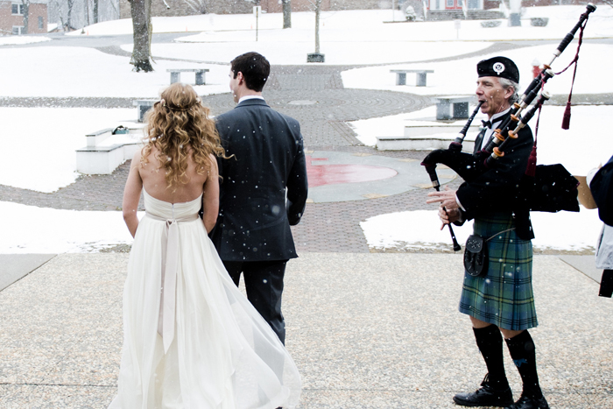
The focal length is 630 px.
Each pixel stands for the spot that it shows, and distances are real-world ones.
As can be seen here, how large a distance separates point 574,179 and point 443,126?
35.3 ft

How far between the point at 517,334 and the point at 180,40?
43.2m

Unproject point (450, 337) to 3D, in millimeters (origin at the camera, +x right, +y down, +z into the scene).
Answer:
(1007, 930, 4391)

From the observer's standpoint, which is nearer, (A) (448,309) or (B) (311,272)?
(A) (448,309)

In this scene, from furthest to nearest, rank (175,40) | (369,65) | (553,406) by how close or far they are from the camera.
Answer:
(175,40)
(369,65)
(553,406)

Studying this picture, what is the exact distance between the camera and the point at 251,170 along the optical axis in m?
3.27

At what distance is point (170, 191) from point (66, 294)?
276 cm

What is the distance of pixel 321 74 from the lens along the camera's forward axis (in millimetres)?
27203

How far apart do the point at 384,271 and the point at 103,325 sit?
2608mm

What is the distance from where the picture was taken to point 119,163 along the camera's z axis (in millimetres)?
11492

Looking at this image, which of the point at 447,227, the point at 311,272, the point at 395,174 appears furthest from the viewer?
the point at 395,174

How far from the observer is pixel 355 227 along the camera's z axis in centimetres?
761

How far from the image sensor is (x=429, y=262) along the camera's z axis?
6219 millimetres

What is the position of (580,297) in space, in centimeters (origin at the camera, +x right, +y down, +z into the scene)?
(227, 77, 520)

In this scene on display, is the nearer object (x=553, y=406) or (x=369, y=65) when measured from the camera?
(x=553, y=406)

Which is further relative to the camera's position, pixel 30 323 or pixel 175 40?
pixel 175 40

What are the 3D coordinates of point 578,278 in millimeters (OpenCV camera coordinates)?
(2465, 667, 5695)

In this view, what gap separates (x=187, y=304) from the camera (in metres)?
3.06

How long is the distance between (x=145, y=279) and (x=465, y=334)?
2430 mm

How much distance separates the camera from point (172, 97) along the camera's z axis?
290cm

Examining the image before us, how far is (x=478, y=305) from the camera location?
3.33m

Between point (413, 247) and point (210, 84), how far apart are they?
61.9 feet

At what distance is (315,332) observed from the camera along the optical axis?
14.8ft
